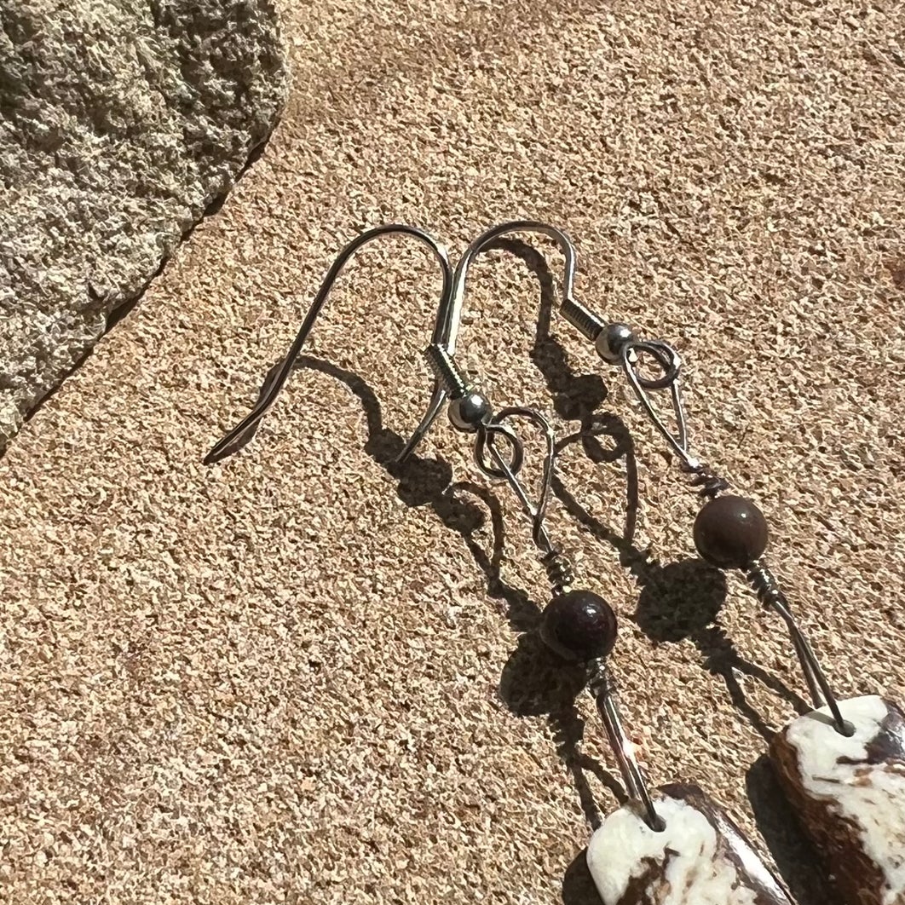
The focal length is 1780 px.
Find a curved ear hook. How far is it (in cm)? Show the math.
Position in the image: (315, 312)
Edge pixels: (204, 459), (426, 233)
Span in the image = √((426 - 204)² + (459 - 233)²) = 317 px
True span ≈ 2.4 cm
Depth = focal length × true span / span in the image = 1780 × 2.4 / 317 = 13.5 cm
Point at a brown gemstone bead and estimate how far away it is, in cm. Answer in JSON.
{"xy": [579, 625], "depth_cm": 12.2}
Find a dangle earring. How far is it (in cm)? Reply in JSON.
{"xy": [666, 827], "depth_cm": 11.9}
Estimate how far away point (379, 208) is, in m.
0.140
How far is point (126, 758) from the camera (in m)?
0.124
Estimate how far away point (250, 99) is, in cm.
13.5
